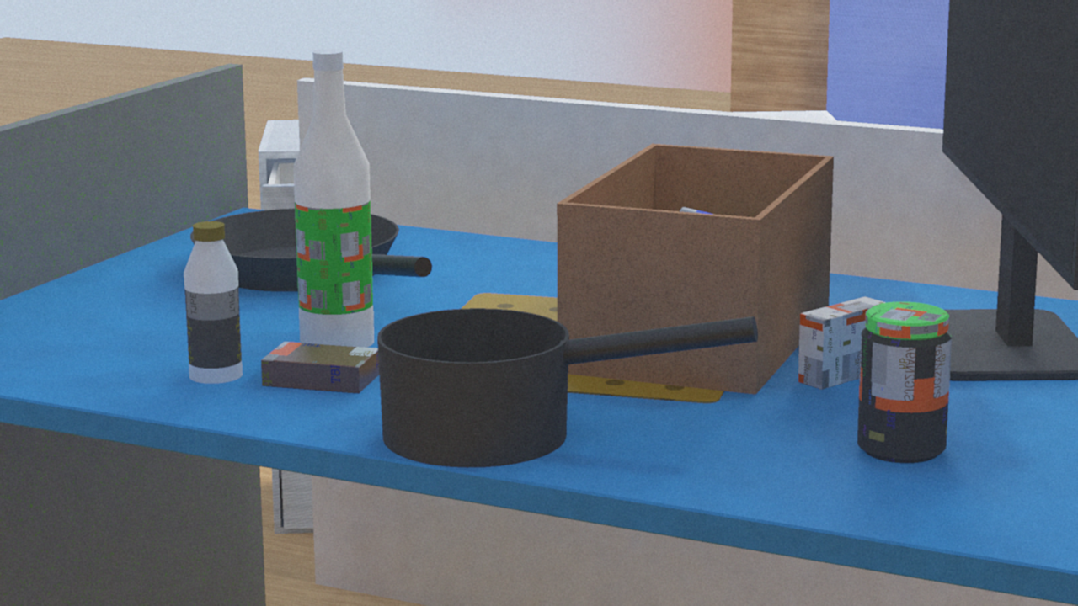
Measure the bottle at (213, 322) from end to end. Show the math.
Real span ≈ 15.8 cm
Edge pixels: (208, 221), (216, 382)
Span in pixels = √((216 − 208)² + (382 − 221)²) = 161 px
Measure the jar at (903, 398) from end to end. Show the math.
Real span ≈ 13.8 cm
Edge pixels: (901, 462), (907, 302)
Span in pixels = √((907 − 901)² + (462 − 302)²) = 160 px
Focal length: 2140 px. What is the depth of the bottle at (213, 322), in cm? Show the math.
Depth = focal length × real span / span in pixels = 2140 × 15.8 / 161 = 210.0 cm
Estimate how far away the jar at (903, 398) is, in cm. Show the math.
Depth = focal length × real span / span in pixels = 2140 × 13.8 / 160 = 184.6 cm
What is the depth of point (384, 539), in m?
3.033
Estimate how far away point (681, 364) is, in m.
2.041
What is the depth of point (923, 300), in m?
2.341
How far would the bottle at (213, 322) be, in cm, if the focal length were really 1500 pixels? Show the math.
Depth = focal length × real span / span in pixels = 1500 × 15.8 / 161 = 147.2 cm
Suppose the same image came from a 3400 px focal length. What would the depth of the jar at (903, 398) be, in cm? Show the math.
Depth = focal length × real span / span in pixels = 3400 × 13.8 / 160 = 293.2 cm
